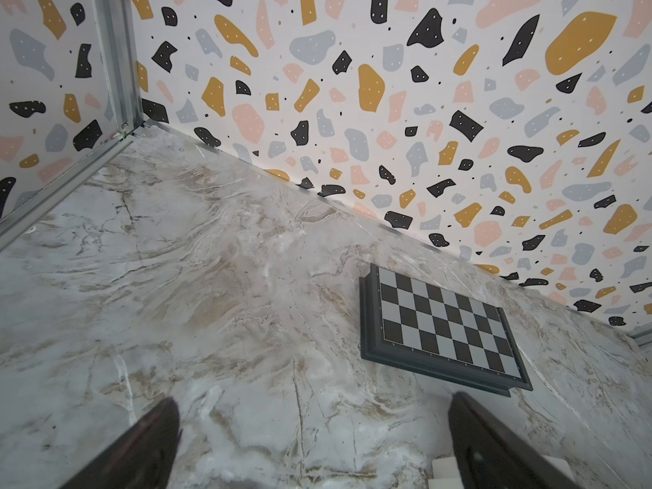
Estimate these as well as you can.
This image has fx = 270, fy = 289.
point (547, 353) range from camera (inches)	20.0
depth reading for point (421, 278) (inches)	19.7
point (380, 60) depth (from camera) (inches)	15.7
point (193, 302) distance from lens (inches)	12.3
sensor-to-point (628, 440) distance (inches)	18.0
